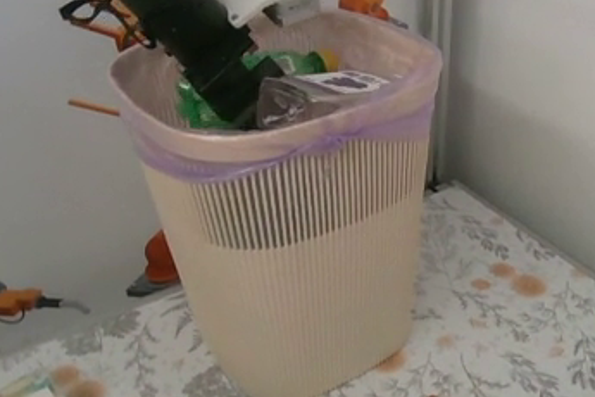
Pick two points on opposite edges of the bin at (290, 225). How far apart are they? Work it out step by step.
True size ~ 22.4 cm
Edge pixels: (166, 234), (424, 186)
Apparent size = sqrt((424 - 166)**2 + (234 - 186)**2) = 262 px
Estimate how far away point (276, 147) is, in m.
0.474
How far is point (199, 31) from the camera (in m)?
0.503
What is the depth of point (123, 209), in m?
0.803
